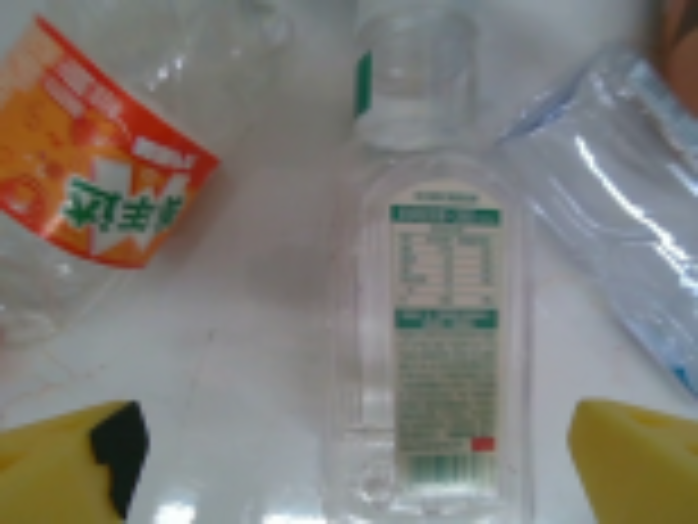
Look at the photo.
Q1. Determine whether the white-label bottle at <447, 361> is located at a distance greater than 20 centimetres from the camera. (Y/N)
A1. N.

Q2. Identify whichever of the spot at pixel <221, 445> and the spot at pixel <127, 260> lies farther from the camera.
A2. It would be the spot at pixel <221, 445>.

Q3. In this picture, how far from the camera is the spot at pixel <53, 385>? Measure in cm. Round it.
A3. The camera is 15 centimetres from the spot at pixel <53, 385>.

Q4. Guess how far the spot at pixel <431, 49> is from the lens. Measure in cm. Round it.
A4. Looks like 13 centimetres.

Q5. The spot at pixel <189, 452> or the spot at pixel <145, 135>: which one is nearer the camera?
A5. It looks like the spot at pixel <145, 135> is nearer.

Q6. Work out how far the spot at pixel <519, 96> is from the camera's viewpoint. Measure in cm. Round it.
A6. I'd say 17 centimetres.

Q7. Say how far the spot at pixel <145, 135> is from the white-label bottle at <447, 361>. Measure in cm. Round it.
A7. Just about 9 centimetres.

